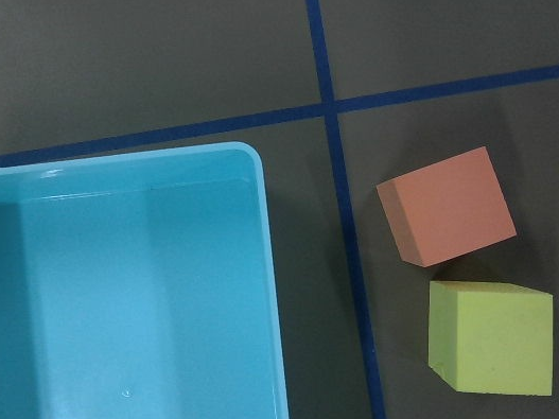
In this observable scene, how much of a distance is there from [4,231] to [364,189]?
0.920ft

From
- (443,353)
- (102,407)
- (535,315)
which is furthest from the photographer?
(102,407)

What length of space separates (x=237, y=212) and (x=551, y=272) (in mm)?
240

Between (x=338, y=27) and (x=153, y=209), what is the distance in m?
0.200

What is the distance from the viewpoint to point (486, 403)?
0.376 m

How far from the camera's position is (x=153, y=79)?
378 millimetres

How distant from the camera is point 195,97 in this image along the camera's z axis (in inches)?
14.89

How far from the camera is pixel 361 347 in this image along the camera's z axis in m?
0.377

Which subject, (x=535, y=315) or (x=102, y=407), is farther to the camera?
(x=102, y=407)

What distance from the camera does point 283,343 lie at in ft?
1.236

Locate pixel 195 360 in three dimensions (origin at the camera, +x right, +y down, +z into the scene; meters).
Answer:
(-0.064, 0.115, 0.375)

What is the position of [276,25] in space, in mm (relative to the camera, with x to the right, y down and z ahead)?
(-3, -141, 379)

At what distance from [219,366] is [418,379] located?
15.1 cm

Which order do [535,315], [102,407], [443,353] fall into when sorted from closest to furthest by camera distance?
[535,315]
[443,353]
[102,407]

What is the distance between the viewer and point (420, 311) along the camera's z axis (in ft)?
1.237

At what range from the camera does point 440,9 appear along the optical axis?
1.244 ft

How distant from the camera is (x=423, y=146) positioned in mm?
378

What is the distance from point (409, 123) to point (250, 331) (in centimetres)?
19.9

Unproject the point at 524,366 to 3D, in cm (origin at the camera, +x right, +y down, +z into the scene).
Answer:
(15.6, 10.0, 32.0)

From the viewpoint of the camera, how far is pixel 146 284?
1.231ft

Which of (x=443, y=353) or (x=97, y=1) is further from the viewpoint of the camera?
(x=97, y=1)

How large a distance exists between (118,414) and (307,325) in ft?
0.528

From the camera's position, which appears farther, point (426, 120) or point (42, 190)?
point (426, 120)
